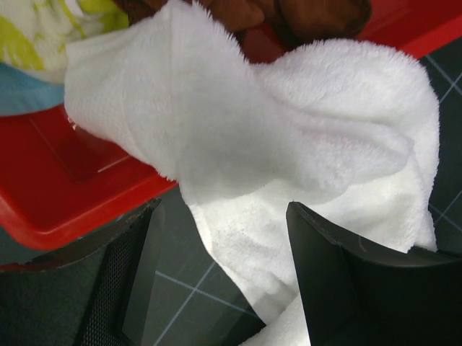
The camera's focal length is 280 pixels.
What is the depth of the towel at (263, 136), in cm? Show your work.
Physical span: about 15.3 cm
Endpoints: (184, 199), (379, 46)
Span in the image = sqrt((379 - 184)^2 + (199 - 46)^2) = 248 px
Distance from the camera = focal length * physical span / span in the image = 280 * 15.3 / 248 = 17.3 cm
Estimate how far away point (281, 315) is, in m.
0.304
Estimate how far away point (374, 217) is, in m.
0.279
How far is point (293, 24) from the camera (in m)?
0.210
